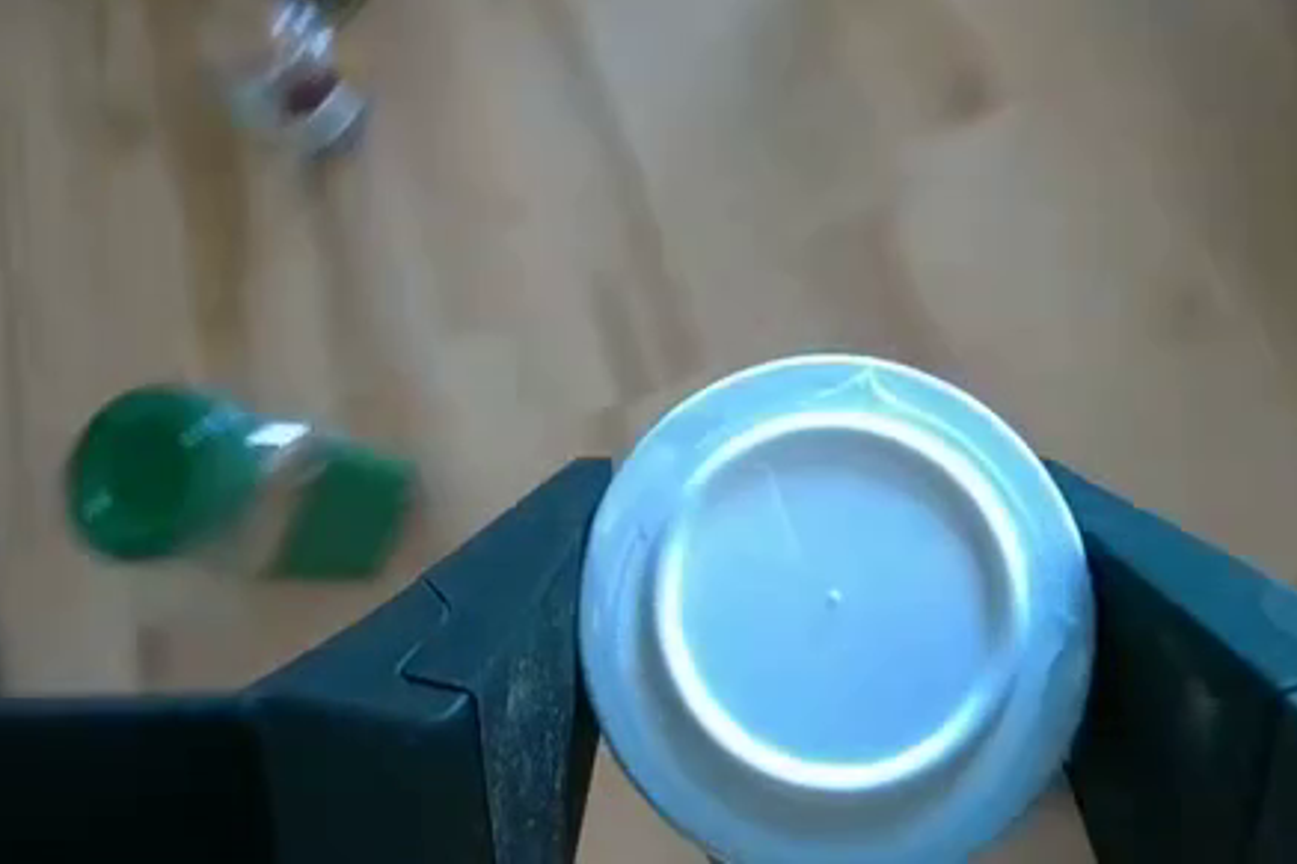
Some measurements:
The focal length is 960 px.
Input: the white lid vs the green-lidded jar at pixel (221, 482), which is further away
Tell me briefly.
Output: The green-lidded jar, by depth.
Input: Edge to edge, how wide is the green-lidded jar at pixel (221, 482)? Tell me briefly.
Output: 3.7 cm or so.
